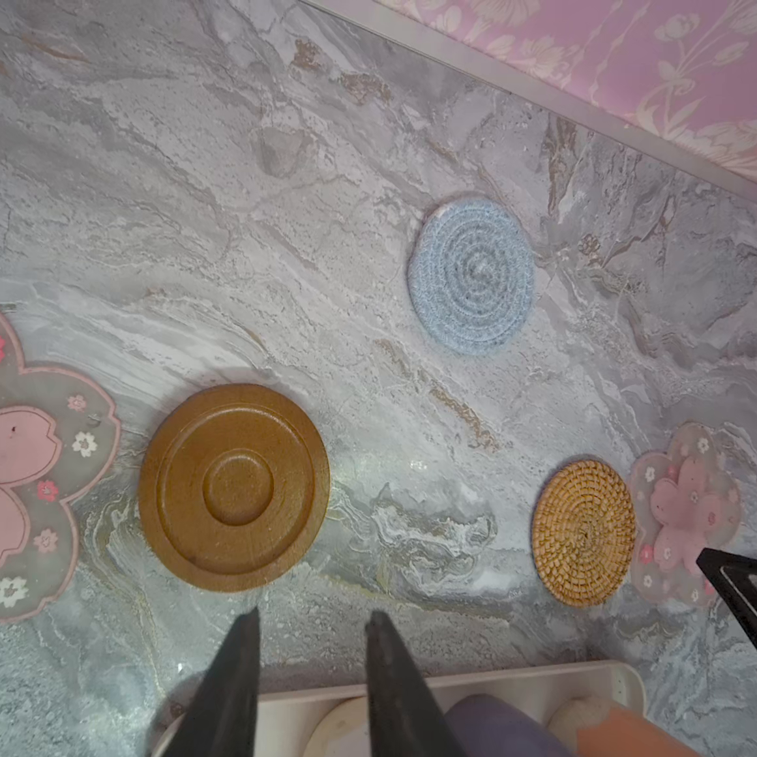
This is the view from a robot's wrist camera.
* **tool tip to the wooden disc located at [233, 486] (m):** 0.167
